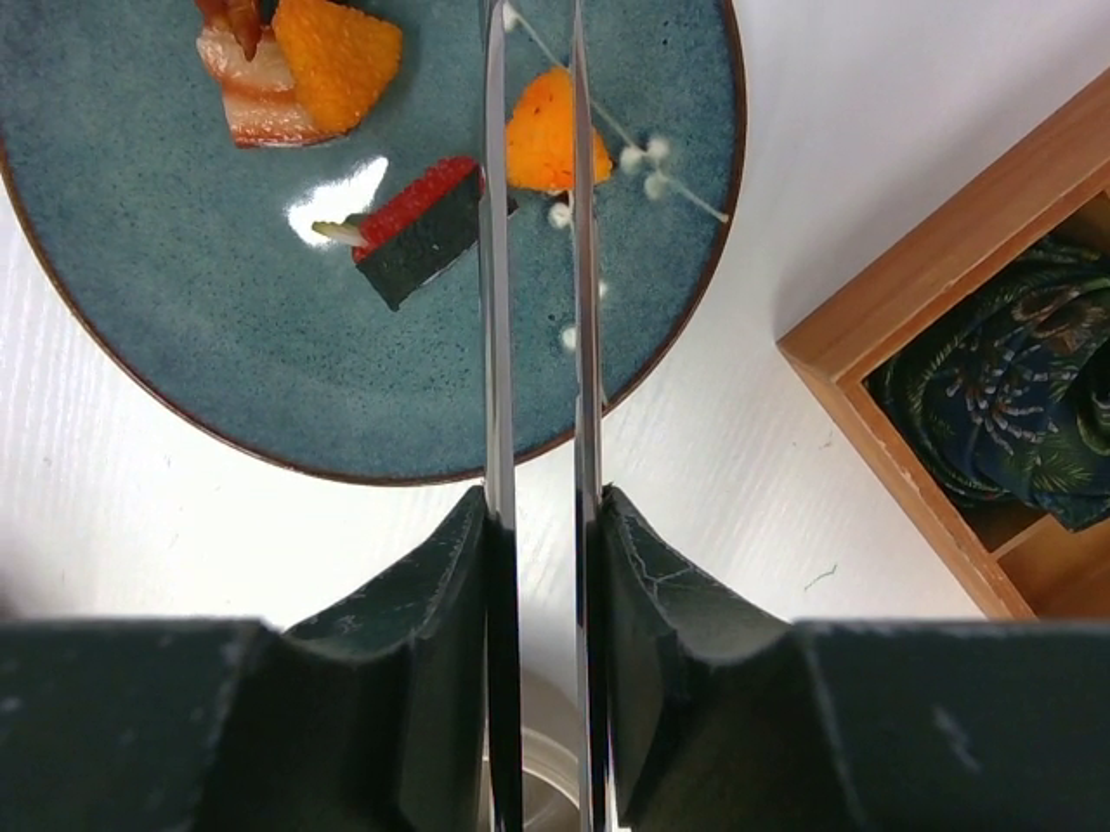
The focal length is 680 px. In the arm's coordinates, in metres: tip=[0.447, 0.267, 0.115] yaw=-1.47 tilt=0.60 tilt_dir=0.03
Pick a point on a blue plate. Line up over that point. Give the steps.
Blue plate: pixel (170, 234)
Spot straight below the gripper: (536, 401)
Offset right in the image ≈ -0.114 m
Offset up in the image ≈ 0.053 m
Image right, in the arm's axes = (cos(yaw), sin(yaw)) = (cos(-1.47), sin(-1.47)) = (0.101, -0.995)
Image up, in the arm's axes = (-sin(yaw), cos(yaw)) = (0.995, 0.101)
Move = offset right * image right + offset up * image up = -0.114 * (0.101, -0.995) + 0.053 * (0.995, 0.101) = (0.041, 0.119) m
Target = tip + move = (0.447, 0.267) + (0.041, 0.119) = (0.488, 0.386) m
Distance to move = sqrt(0.041^2 + 0.119^2) = 0.126 m
Lined up already (within 0.02 m)? 0.126 >= 0.02, so no
